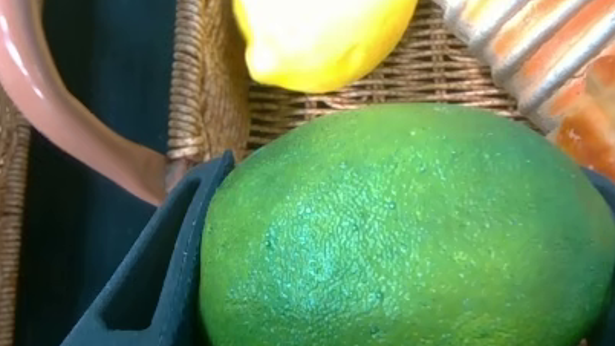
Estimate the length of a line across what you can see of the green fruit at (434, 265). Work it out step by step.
Actual size: about 7.4 cm
Edge pixels: (202, 265), (612, 265)
Size in the image = 612 - 202 = 410 px
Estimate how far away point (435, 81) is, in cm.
22.4
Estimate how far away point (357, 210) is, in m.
0.08
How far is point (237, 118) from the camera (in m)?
0.20
